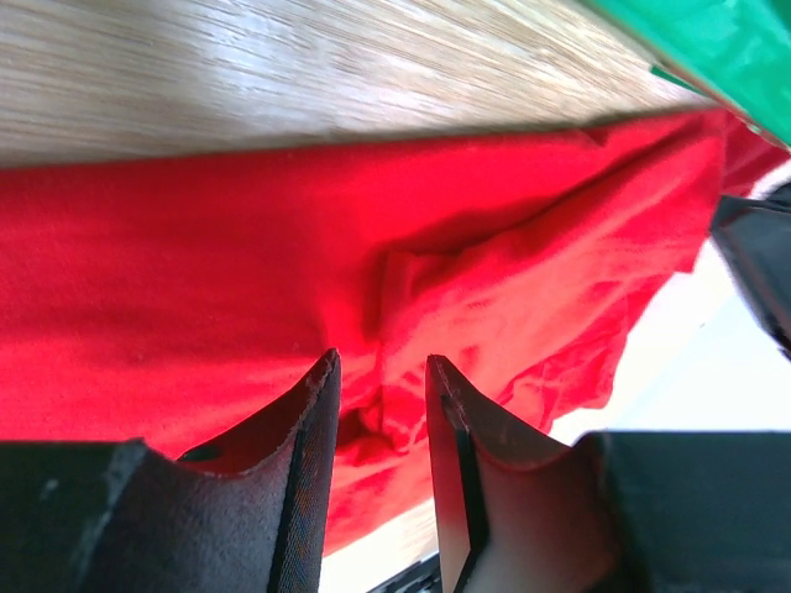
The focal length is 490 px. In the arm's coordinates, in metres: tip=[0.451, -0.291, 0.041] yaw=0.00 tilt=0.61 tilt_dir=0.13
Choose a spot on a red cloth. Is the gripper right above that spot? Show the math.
Red cloth: at (174, 289)
Going straight down, the gripper lands at: (356, 325)
Offset right in the image: about -0.046 m
Offset up in the image: about 0.040 m
Image right, in the arm's axes = (cos(yaw), sin(yaw)) = (cos(0.00), sin(0.00)) = (1.000, 0.000)
Image up, in the arm's axes = (-sin(yaw), cos(yaw)) = (0.000, 1.000)
Move = offset right * image right + offset up * image up = -0.046 * (1.000, 0.000) + 0.040 * (0.000, 1.000) = (-0.046, 0.040) m
Goal = tip + move = (0.451, -0.291) + (-0.046, 0.040) = (0.405, -0.251) m
Distance to move = sqrt((-0.046)^2 + 0.040^2) = 0.061 m
Lined up (within 0.02 m)? 0.061 >= 0.02, so no
